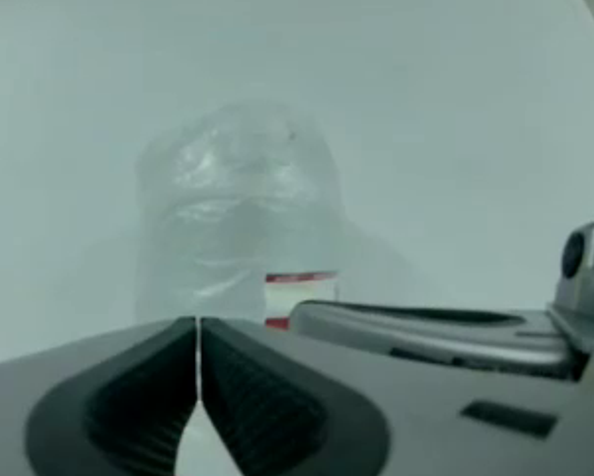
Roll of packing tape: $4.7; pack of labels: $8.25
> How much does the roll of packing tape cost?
The roll of packing tape costs $4.7.
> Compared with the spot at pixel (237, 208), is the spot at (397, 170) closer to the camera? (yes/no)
no
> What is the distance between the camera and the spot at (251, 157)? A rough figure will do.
0.29 meters
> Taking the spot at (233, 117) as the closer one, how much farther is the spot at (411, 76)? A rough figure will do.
0.34 meters
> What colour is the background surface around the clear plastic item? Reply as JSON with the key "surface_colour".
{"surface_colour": "white"}
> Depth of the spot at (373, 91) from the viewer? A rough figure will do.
0.62 meters
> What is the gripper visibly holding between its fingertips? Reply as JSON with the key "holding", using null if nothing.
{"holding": null}
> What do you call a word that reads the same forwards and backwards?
A word that reads the same forwards and backwards is called a palindrome.
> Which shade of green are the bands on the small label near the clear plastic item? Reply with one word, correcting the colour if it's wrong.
Red
